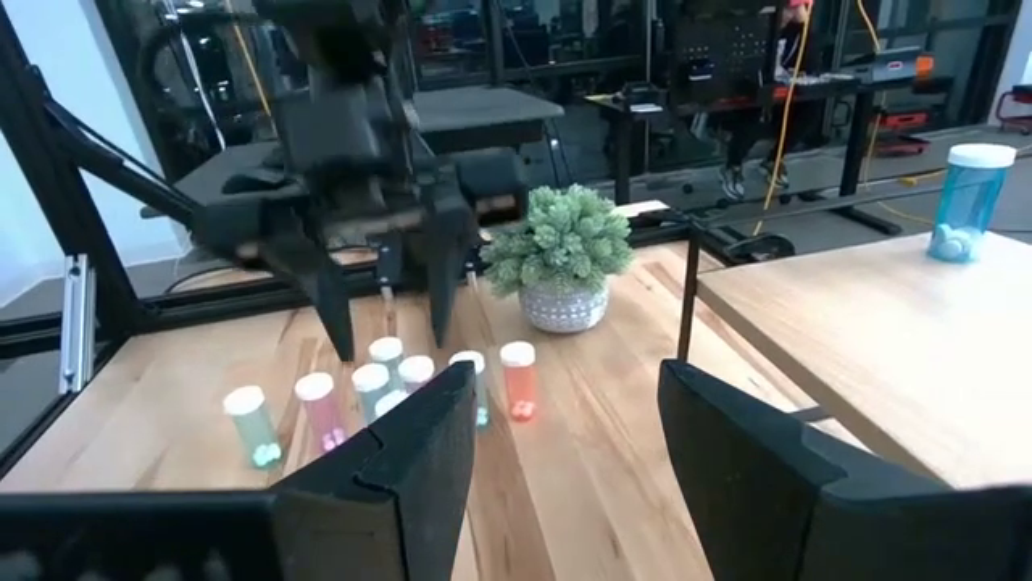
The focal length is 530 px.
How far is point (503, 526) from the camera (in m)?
0.34
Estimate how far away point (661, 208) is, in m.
0.80
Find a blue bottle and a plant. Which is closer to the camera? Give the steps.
Blue bottle: at (979, 160), depth ≈ 27.7 cm
Plant: at (568, 247), depth ≈ 47.7 cm
Depths: 27.7 < 47.7
Answer: blue bottle
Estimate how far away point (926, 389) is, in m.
0.20
